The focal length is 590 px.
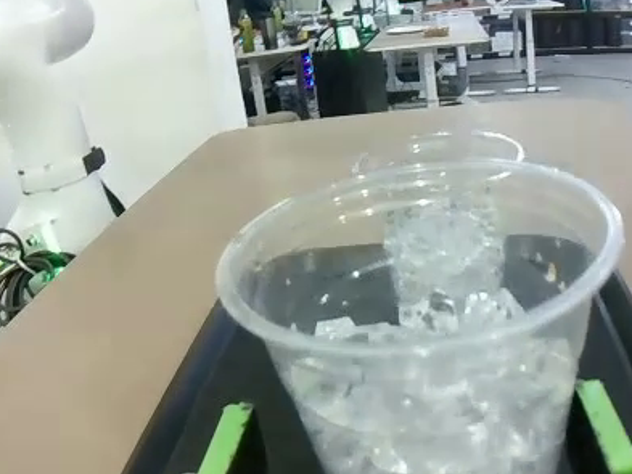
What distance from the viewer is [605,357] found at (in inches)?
10.55

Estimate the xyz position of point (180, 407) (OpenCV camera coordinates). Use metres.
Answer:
(-0.074, 0.093, 0.306)

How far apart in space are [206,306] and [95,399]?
10.8cm

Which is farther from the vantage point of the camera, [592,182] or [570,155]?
[570,155]

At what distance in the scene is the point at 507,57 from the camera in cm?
509.2

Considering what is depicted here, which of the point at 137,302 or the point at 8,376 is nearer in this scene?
the point at 8,376

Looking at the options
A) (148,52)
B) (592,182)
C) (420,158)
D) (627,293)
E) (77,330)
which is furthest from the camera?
(148,52)

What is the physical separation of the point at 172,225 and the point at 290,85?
333.8 centimetres

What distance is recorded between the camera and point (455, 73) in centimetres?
395.6

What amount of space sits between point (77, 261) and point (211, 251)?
0.148m

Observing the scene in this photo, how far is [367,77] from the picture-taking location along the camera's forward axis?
326.4cm

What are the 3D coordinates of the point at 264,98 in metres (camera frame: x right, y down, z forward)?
(-0.309, -0.810, 3.373)

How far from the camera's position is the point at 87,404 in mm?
323

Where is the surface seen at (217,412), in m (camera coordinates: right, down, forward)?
(-0.053, 0.093, 0.299)

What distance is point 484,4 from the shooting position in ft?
14.077

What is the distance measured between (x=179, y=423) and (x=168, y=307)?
0.440ft

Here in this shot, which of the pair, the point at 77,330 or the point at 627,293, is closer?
the point at 627,293

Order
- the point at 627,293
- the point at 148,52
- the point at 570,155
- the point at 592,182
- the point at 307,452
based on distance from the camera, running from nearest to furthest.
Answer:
the point at 307,452 < the point at 627,293 < the point at 592,182 < the point at 570,155 < the point at 148,52

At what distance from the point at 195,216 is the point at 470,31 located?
2666mm

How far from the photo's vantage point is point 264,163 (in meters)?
0.704

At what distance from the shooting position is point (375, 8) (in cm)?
336.2

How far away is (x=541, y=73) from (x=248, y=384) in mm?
5344

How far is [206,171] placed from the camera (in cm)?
72.4
